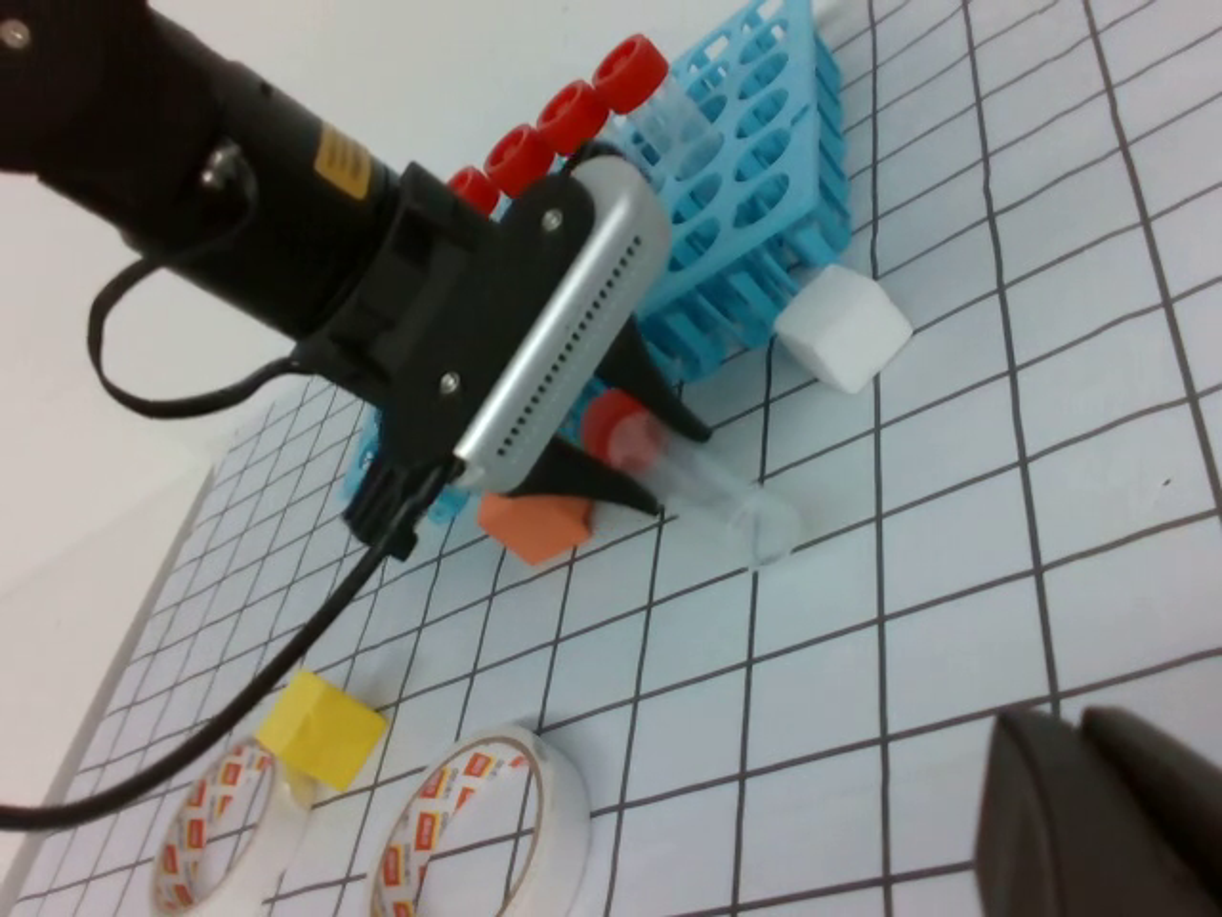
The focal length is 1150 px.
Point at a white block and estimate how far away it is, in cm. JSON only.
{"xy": [844, 331], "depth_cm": 39.2}
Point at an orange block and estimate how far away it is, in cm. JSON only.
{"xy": [537, 522], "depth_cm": 45.5}
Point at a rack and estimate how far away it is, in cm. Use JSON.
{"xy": [764, 172], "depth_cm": 43.7}
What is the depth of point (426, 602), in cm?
52.0
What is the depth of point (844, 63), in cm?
55.0
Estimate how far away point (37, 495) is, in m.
1.021
